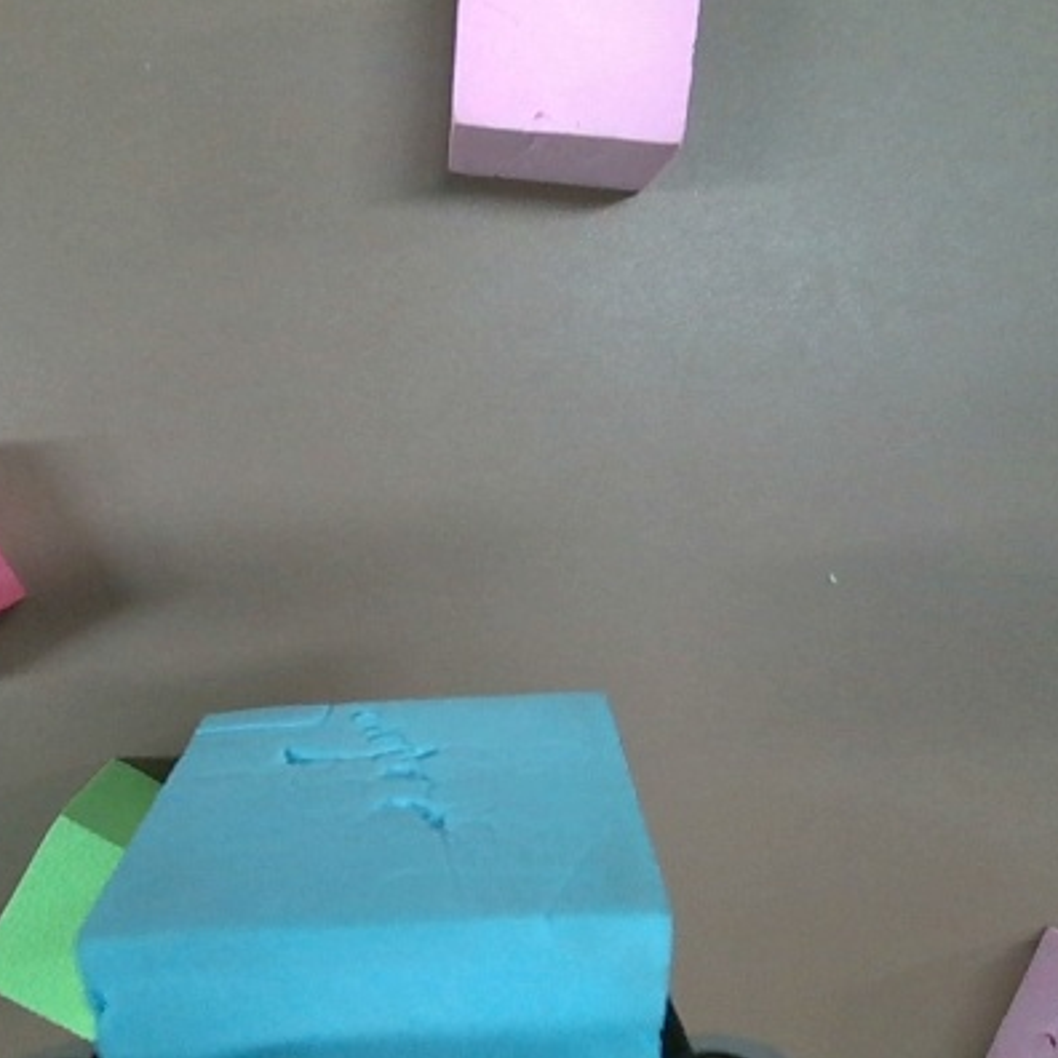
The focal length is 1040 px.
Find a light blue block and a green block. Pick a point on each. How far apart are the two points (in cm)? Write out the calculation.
Light blue block: at (375, 941), depth ≈ 10.3 cm
Green block: at (25, 960), depth ≈ 31.2 cm
Difference in the image plane ≈ 14.9 cm
Depth difference = 31.2 − 10.3 = 20.9 cm
Distance = √(difference in the image plane² + depth difference²) = √(14.9² + 20.9²) = 25.7 cm
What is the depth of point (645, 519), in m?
0.352
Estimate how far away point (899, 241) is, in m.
0.338
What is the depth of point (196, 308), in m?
0.338
